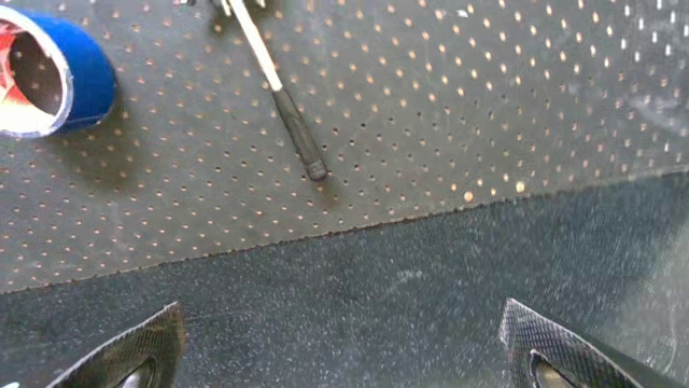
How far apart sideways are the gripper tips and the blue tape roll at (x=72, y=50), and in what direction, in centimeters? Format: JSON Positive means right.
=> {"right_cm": -20.3}
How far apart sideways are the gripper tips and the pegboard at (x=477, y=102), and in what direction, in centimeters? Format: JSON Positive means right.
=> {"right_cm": 11.6}
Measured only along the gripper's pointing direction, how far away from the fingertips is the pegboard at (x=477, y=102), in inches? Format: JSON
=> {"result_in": 9.7}
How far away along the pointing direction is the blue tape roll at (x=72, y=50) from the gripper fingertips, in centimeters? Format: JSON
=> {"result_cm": 20.1}
